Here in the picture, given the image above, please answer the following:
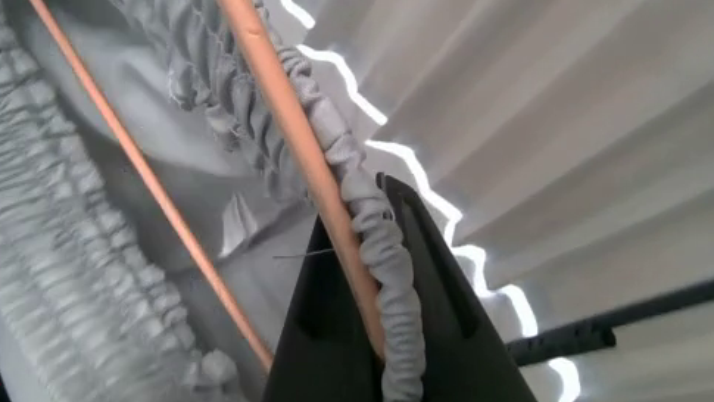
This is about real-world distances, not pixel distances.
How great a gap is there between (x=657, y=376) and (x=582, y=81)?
0.78 m

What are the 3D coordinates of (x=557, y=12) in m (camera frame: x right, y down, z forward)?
(0.451, -0.426, 1.097)

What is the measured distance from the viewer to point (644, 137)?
1064 mm

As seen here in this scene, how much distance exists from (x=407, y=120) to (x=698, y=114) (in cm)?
75.3

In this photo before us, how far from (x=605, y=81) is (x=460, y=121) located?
41.1 cm

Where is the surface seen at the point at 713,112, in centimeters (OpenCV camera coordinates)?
(69.0, -17.1, 95.5)

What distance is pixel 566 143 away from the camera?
3.918 ft

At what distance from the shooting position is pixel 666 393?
49.51 inches

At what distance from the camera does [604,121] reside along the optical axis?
1.11 meters

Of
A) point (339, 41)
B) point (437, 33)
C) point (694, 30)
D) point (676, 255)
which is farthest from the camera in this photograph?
point (339, 41)

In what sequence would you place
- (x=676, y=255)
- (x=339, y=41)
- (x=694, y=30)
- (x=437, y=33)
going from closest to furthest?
(x=694, y=30) → (x=676, y=255) → (x=437, y=33) → (x=339, y=41)

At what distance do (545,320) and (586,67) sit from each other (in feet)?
2.45

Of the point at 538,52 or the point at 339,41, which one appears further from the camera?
the point at 339,41

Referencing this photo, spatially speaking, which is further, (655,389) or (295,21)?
(295,21)

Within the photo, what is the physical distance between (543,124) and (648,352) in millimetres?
650

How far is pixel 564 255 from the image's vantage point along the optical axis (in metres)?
1.31

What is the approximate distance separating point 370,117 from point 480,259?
584 mm

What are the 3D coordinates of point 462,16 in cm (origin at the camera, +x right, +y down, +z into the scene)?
(27.8, -48.3, 126.6)

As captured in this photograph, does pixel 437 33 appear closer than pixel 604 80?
No

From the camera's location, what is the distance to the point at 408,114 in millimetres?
1498

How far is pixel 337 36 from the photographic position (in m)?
1.58

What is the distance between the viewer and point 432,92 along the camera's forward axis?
1419mm

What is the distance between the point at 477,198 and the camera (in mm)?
1458
